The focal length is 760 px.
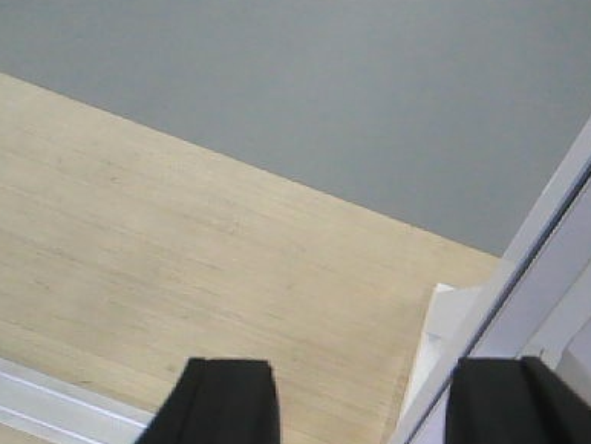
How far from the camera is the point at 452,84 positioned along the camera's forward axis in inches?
66.69

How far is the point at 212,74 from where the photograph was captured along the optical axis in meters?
1.58

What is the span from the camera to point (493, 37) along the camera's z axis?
6.049 ft

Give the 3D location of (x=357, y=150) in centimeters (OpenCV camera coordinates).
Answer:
(12.5, -14.1, 150.6)

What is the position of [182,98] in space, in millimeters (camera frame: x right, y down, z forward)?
(-217, -241, 1516)

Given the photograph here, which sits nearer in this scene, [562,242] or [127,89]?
[562,242]

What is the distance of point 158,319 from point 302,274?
242mm

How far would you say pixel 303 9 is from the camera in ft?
5.84

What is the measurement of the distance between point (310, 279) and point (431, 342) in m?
0.22

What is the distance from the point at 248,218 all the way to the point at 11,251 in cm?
36.9

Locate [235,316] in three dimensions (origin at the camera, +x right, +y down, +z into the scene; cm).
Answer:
(-9.1, 14.5, 118.3)

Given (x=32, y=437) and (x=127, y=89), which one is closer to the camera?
(x=32, y=437)

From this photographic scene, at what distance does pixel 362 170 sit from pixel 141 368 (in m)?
0.59

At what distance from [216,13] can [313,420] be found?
992 millimetres

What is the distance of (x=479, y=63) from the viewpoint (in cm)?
176.4

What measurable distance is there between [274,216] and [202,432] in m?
1.23

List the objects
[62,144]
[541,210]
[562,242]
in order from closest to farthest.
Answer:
[562,242] → [541,210] → [62,144]

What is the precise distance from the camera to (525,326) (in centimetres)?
55.4

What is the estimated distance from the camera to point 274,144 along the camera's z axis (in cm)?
147.8

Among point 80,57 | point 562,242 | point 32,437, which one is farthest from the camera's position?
point 80,57

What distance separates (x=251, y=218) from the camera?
4.335 ft

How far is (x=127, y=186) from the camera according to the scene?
1321 mm

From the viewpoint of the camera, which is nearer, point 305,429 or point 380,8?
point 305,429
